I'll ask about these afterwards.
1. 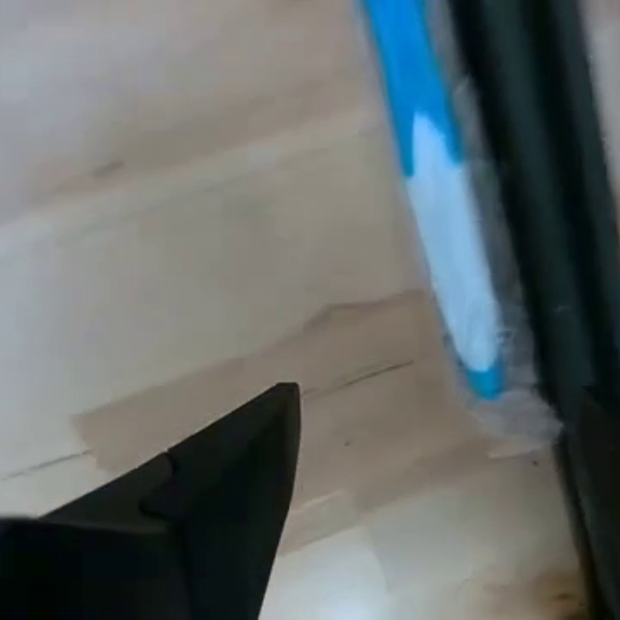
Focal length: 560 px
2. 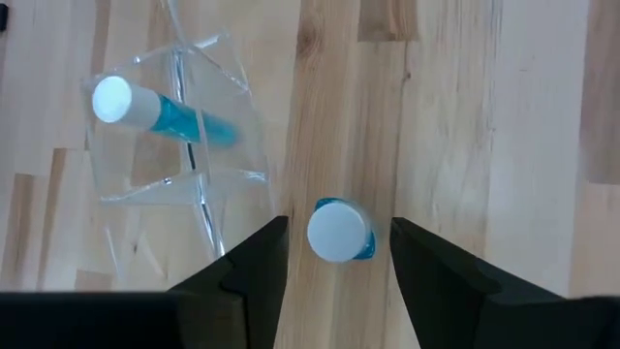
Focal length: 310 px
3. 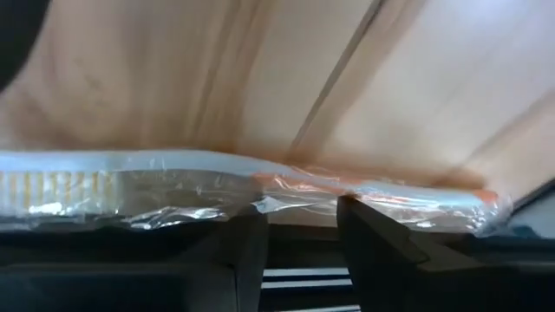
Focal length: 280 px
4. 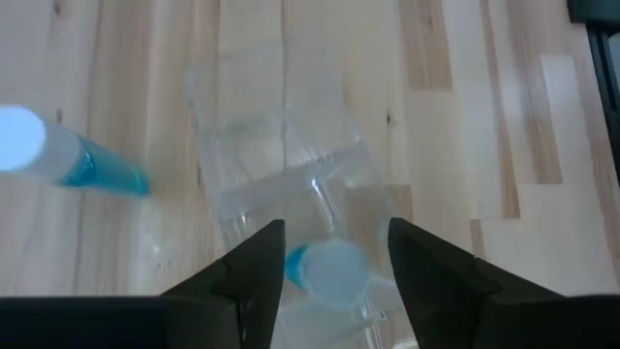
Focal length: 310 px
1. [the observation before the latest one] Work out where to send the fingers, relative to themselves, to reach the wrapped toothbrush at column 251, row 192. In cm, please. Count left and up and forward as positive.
[+2.0, +1.1, -1.0]
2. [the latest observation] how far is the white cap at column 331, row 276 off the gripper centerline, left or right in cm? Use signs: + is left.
+0.3
